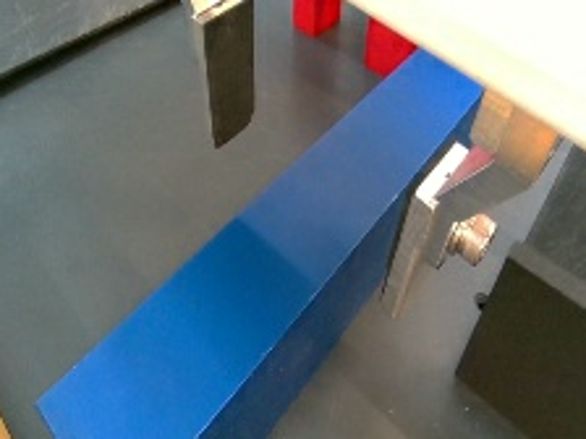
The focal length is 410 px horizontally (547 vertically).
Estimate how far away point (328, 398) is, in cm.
14.6
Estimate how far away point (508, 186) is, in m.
0.095
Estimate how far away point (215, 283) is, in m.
0.125
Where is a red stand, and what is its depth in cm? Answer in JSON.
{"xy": [317, 9], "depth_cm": 27.6}
